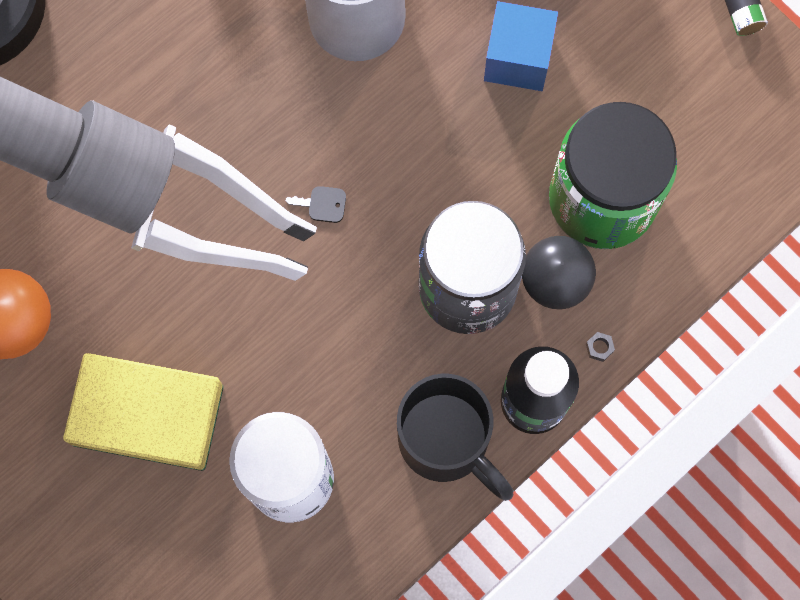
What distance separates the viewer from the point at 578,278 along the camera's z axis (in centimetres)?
112.9

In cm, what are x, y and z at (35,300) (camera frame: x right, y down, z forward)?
(-27.4, 0.0, 112.9)

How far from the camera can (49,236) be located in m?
1.194

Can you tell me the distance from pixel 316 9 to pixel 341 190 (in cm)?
14.3

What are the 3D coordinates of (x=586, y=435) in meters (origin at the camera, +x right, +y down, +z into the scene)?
(0.259, 0.188, 2.084)

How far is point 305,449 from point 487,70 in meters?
0.358

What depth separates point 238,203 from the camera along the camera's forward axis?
1199mm

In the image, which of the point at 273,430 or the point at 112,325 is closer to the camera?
the point at 273,430

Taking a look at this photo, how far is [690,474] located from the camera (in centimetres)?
207.0

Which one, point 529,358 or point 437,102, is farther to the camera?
point 437,102

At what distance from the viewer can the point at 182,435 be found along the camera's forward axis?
1127mm

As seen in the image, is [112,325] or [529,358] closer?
[529,358]

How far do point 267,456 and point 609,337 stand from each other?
0.969ft

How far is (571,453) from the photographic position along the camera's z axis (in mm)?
2079

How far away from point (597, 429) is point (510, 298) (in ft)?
3.332

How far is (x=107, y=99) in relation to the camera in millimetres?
1220

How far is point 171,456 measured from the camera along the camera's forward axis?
112.3 centimetres
